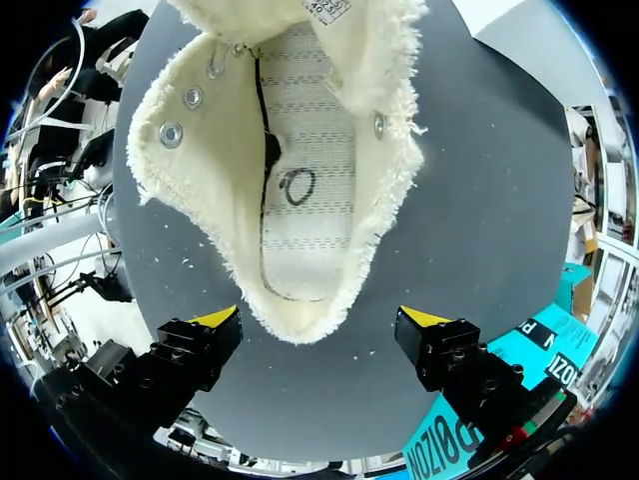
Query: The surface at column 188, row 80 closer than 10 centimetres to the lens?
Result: yes
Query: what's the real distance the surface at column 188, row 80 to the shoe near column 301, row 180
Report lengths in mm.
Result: approx 94 millimetres
